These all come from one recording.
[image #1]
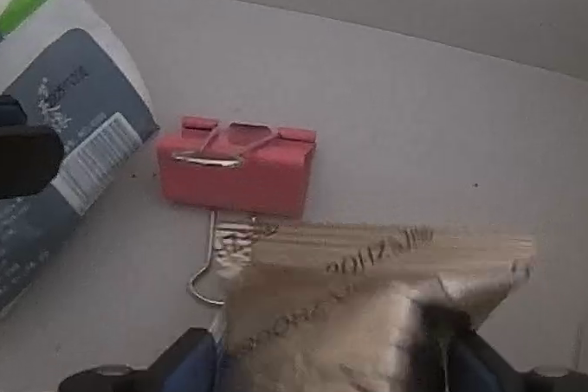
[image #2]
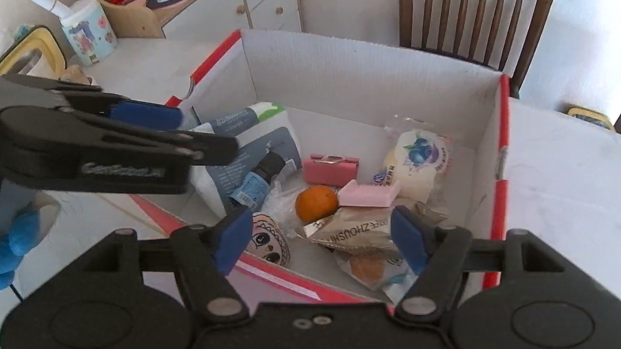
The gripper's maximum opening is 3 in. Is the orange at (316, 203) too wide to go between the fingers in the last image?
No
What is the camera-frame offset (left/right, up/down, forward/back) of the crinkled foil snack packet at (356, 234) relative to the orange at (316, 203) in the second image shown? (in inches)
1.2 in to the right, then 0.6 in down, then 1.3 in back
